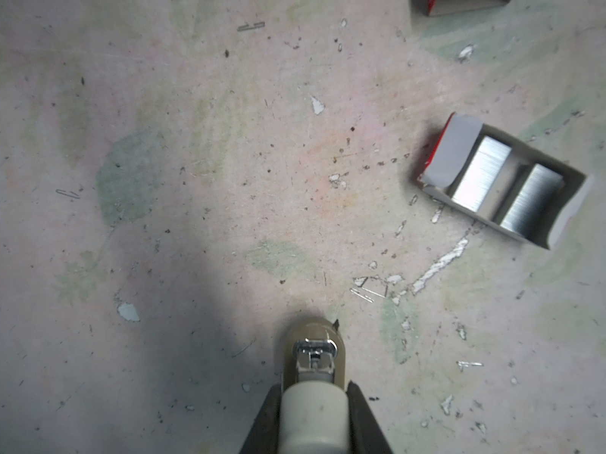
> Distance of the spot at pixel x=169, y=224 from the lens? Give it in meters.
0.129 m
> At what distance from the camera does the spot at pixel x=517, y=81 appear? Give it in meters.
0.105 m
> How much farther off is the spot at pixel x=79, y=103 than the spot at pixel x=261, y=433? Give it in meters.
0.062 m
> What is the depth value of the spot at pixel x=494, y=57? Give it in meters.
0.106 m
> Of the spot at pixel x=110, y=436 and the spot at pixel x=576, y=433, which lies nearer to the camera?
the spot at pixel x=576, y=433
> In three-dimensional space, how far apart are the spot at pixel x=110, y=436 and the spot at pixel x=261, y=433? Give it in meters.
0.145 m
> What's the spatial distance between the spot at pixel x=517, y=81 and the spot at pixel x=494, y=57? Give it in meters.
0.013 m
